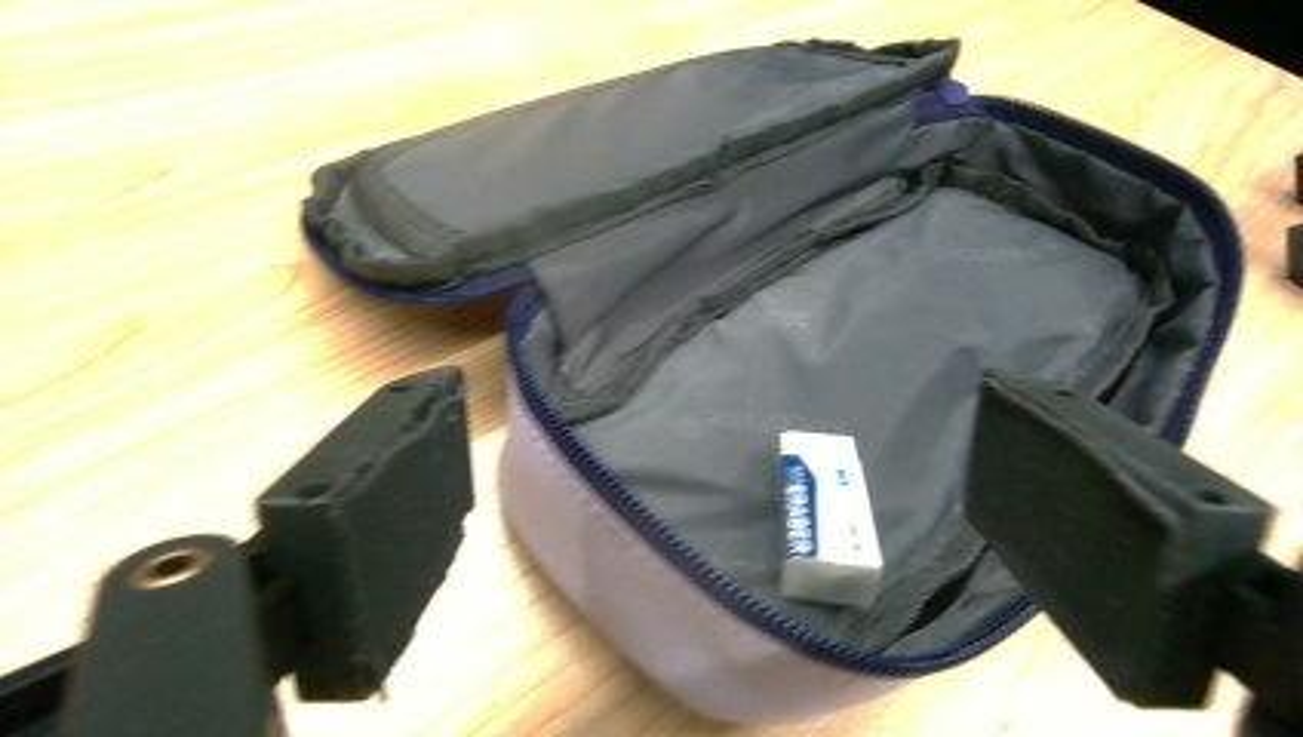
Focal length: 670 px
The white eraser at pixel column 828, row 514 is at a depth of 0.136 meters.
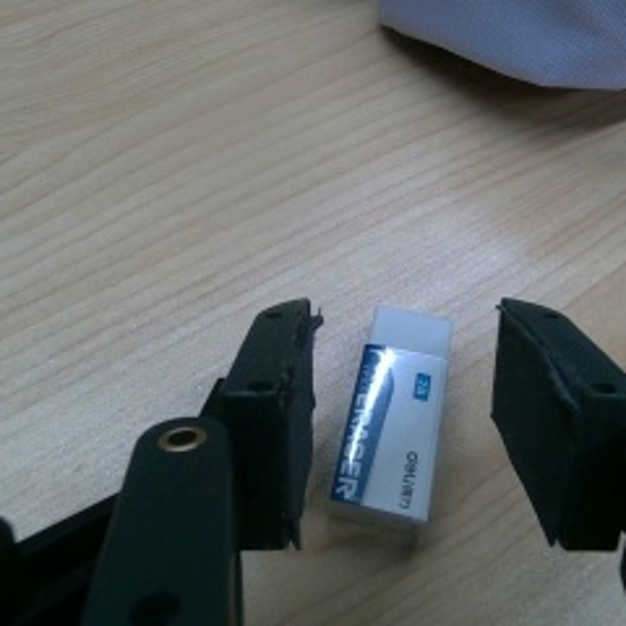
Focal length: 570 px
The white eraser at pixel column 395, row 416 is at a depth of 0.108 meters.
